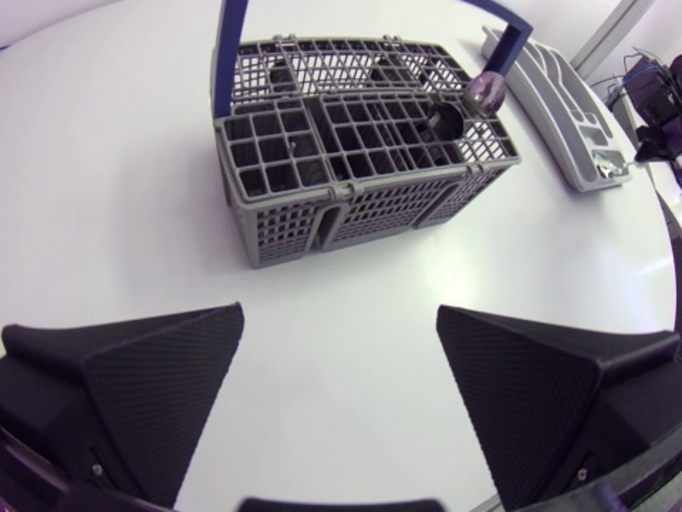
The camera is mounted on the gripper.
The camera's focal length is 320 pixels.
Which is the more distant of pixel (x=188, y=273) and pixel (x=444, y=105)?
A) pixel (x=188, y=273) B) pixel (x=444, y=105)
A
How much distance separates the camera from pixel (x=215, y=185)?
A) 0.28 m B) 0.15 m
A
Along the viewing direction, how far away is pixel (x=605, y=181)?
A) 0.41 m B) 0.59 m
A
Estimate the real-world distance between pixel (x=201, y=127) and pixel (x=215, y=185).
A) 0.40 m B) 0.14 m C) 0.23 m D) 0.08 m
D
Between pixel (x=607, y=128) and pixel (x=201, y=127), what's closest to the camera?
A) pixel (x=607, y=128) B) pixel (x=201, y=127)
B
